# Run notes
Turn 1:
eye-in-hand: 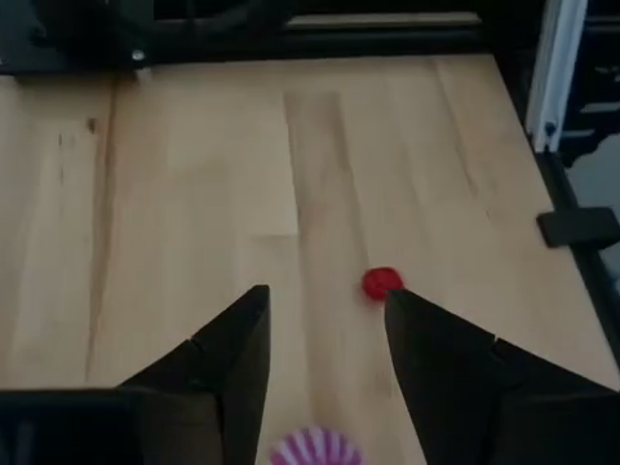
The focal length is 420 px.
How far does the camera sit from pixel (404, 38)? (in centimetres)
37.2cm.
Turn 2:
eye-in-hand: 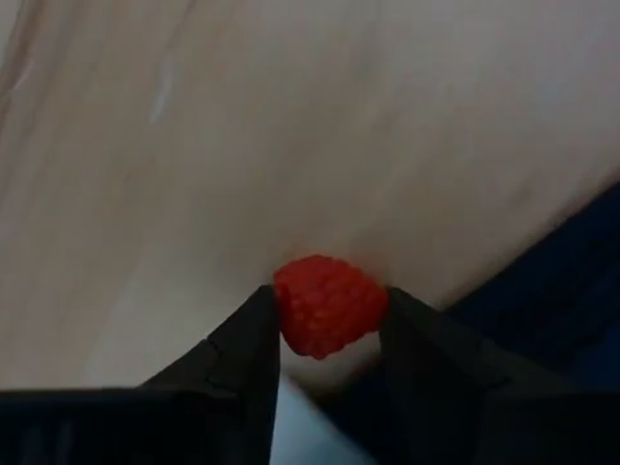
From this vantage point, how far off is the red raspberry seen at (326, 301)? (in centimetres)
9.7cm.
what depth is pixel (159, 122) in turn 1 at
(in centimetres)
32.5cm.
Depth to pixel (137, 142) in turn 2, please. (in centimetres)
10.1cm.
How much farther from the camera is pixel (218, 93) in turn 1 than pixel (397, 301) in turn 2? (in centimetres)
24.6cm.
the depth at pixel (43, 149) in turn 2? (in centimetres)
10.0cm.
